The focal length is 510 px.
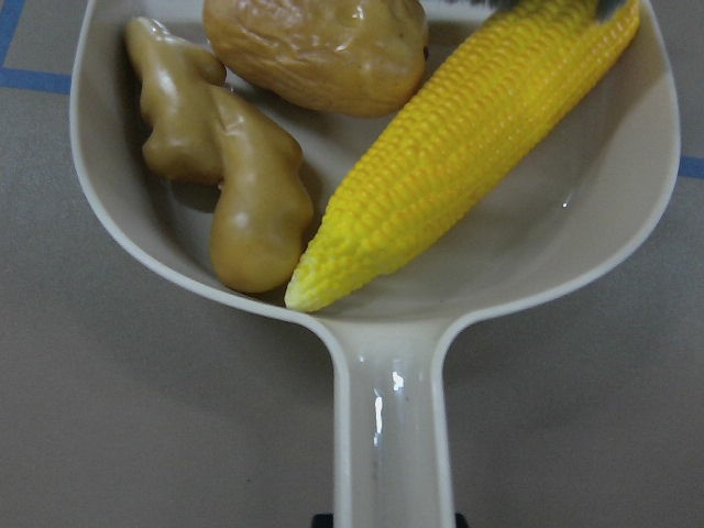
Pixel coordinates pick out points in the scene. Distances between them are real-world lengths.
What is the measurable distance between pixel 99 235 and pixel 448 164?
14.7 centimetres

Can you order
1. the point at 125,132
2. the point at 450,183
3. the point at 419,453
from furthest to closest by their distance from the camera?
the point at 125,132
the point at 450,183
the point at 419,453

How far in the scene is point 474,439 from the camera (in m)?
0.20

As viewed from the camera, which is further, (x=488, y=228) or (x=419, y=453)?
(x=488, y=228)

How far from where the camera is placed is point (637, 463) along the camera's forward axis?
19.8cm

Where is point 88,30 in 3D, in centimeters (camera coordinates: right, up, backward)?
(-10.3, 9.2, -19.8)

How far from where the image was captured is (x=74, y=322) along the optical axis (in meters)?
0.21

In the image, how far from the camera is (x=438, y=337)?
0.16 metres

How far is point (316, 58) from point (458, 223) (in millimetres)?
86

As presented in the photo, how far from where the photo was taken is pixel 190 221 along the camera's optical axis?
0.21m

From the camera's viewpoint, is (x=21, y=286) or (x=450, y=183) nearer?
(x=450, y=183)

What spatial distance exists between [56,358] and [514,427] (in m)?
0.18

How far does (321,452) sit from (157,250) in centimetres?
9.8

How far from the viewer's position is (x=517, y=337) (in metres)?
0.21

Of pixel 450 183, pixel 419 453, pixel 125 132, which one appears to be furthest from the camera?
pixel 125 132

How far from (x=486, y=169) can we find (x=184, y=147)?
0.373 feet

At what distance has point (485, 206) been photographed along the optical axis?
21.8cm

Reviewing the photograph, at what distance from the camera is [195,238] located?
20.8 cm

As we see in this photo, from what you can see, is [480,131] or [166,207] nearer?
[480,131]

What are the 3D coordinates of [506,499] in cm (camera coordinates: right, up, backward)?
(5.9, -8.9, -19.4)

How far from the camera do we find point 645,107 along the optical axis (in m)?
0.20

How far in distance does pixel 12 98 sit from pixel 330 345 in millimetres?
195

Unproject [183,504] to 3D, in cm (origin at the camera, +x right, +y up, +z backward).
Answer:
(-6.4, -8.9, -19.2)
